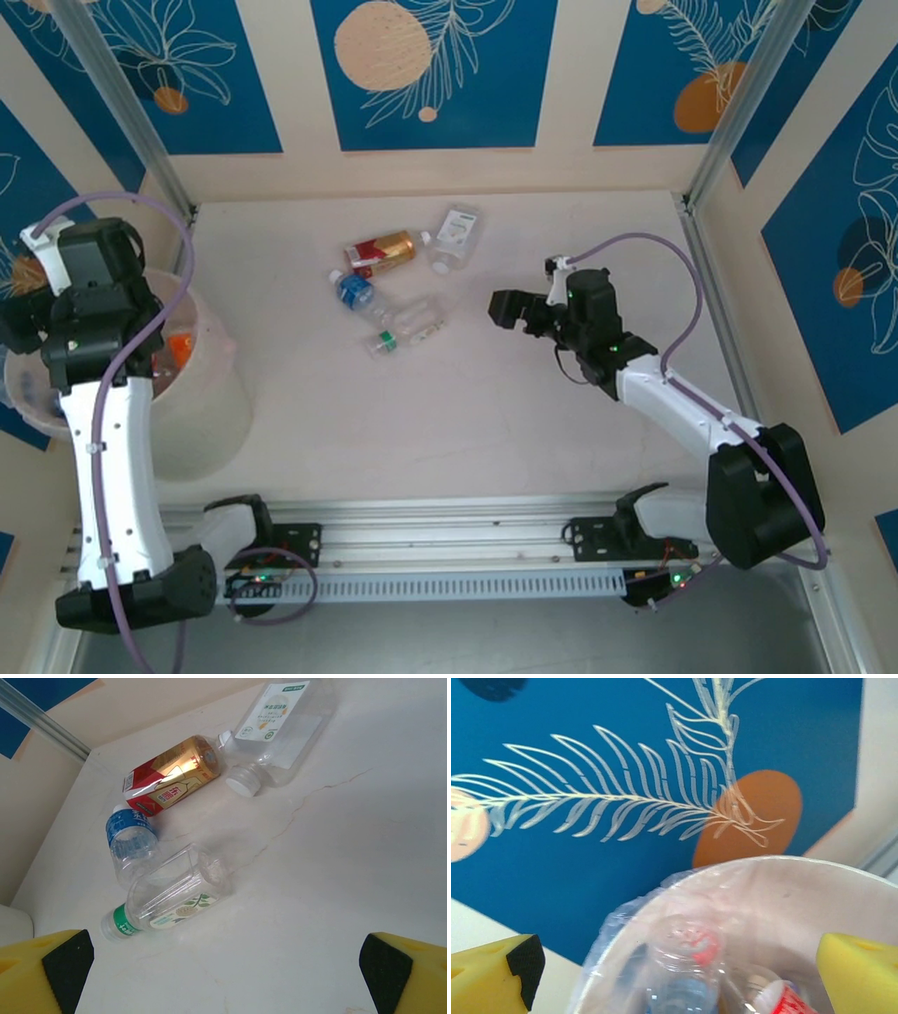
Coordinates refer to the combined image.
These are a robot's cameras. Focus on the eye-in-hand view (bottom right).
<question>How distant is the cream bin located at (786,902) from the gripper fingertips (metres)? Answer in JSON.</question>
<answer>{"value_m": 0.189}</answer>
